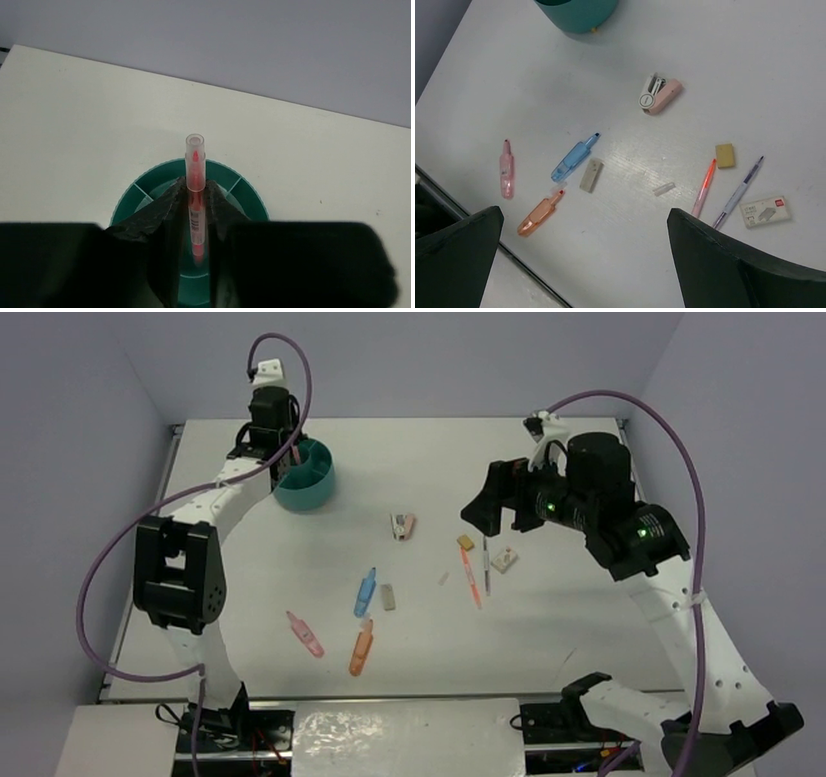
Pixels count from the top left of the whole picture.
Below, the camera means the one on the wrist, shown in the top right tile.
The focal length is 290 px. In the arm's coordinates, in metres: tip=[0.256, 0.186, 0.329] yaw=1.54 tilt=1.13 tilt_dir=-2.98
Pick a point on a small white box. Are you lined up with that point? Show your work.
Small white box: pixel (765, 210)
Where the gripper would land if lowered straight down: (674, 232)
Gap right in the picture ≈ 0.118 m
Gap up in the picture ≈ 0.025 m
Picture right, in the arm's axes = (cos(yaw), sin(yaw)) = (cos(1.54), sin(1.54)) = (0.031, 1.000)
Picture up, in the arm's axes = (-sin(yaw), cos(yaw)) = (-1.000, 0.031)
Move = gap right × picture right + gap up × picture up = 0.118 × (0.031, 1.000) + 0.025 × (-1.000, 0.031) = (-0.021, 0.119) m
Target = tip + move = (0.256, 0.186) + (-0.021, 0.119) = (0.235, 0.305) m
Distance to move = √((-0.021)² + 0.119²) = 0.121 m
Lined up (within 0.02 m)? 0.121 ≥ 0.02, so no
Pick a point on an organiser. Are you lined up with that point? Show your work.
Organiser: pixel (573, 13)
Where the gripper would land if lowered straight down: (674, 232)
Gap right in the picture ≈ -0.132 m
Gap up in the picture ≈ 0.356 m
Picture right, in the arm's axes = (cos(yaw), sin(yaw)) = (cos(1.54), sin(1.54)) = (0.031, 1.000)
Picture up, in the arm's axes = (-sin(yaw), cos(yaw)) = (-1.000, 0.031)
Move = gap right × picture right + gap up × picture up = -0.132 × (0.031, 1.000) + 0.356 × (-1.000, 0.031) = (-0.360, -0.121) m
Target = tip + move = (0.256, 0.186) + (-0.360, -0.121) = (-0.104, 0.065) m
Distance to move = √((-0.360)² + (-0.121)²) = 0.380 m
Lined up (within 0.02 m)? 0.380 ≥ 0.02, so no
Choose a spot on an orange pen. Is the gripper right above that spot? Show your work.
Orange pen: pixel (703, 188)
Where the gripper would land if lowered straight down: (674, 232)
Gap right in the picture ≈ 0.044 m
Gap up in the picture ≈ 0.061 m
Picture right, in the arm's axes = (cos(yaw), sin(yaw)) = (cos(1.54), sin(1.54)) = (0.031, 1.000)
Picture up, in the arm's axes = (-sin(yaw), cos(yaw)) = (-1.000, 0.031)
Move = gap right × picture right + gap up × picture up = 0.044 × (0.031, 1.000) + 0.061 × (-1.000, 0.031) = (-0.060, 0.046) m
Target = tip + move = (0.256, 0.186) + (-0.060, 0.046) = (0.196, 0.232) m
Distance to move = √((-0.060)² + 0.046²) = 0.076 m
Lined up (within 0.02 m)? 0.076 ≥ 0.02, so no
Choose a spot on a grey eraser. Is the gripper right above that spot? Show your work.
Grey eraser: pixel (591, 176)
Where the gripper would land if lowered straight down: (674, 232)
Gap right in the picture ≈ -0.129 m
Gap up in the picture ≈ 0.093 m
Picture right, in the arm's axes = (cos(yaw), sin(yaw)) = (cos(1.54), sin(1.54)) = (0.031, 1.000)
Picture up, in the arm's axes = (-sin(yaw), cos(yaw)) = (-1.000, 0.031)
Move = gap right × picture right + gap up × picture up = -0.129 × (0.031, 1.000) + 0.093 × (-1.000, 0.031) = (-0.097, -0.126) m
Target = tip + move = (0.256, 0.186) + (-0.097, -0.126) = (0.159, 0.060) m
Distance to move = √((-0.097)² + (-0.126)²) = 0.159 m
Lined up (within 0.02 m)? 0.159 ≥ 0.02, so no
